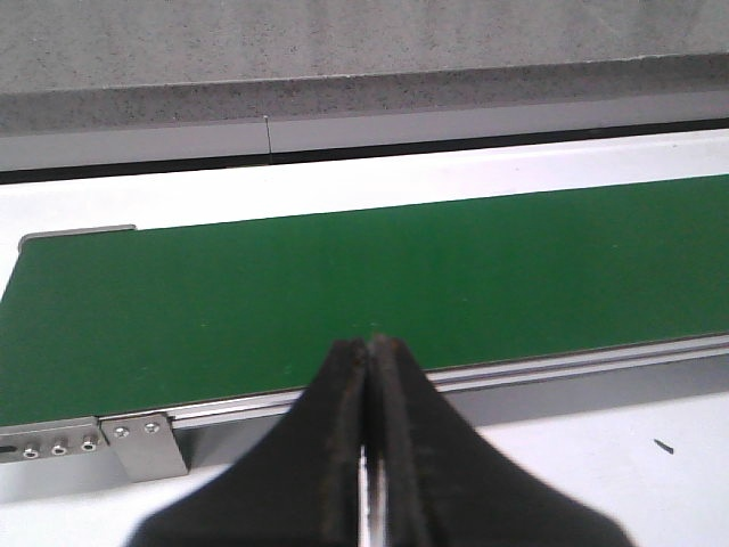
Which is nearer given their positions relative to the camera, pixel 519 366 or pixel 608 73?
pixel 519 366

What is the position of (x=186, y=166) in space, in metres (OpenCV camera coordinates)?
(-0.184, -0.083, 0.575)

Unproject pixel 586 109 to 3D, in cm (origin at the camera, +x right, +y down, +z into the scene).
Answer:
(23.7, -14.9, 60.5)

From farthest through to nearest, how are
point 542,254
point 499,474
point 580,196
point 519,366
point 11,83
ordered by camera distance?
point 11,83 > point 580,196 > point 542,254 > point 519,366 > point 499,474

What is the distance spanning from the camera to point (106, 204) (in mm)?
529

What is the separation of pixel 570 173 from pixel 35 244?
1.585 ft

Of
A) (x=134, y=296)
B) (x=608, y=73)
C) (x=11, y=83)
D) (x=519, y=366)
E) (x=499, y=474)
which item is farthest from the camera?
(x=608, y=73)

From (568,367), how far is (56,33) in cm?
57.4

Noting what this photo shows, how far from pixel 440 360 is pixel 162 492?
0.603ft

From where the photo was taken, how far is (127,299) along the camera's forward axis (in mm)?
357

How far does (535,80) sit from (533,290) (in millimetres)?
278

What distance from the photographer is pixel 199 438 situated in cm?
36.1

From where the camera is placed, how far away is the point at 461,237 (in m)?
0.403

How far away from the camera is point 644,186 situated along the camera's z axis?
446 millimetres

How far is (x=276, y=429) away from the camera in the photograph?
0.080m

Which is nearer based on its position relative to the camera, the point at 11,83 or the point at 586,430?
the point at 586,430

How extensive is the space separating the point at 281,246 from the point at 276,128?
0.677 feet

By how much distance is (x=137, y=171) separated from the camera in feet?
1.864

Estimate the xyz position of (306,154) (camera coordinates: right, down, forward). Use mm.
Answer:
(-62, -99, 588)

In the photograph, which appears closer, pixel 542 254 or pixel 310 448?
pixel 310 448

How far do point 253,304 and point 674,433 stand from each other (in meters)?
0.286

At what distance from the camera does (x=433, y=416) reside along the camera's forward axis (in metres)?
0.082

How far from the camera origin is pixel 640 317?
0.350 metres
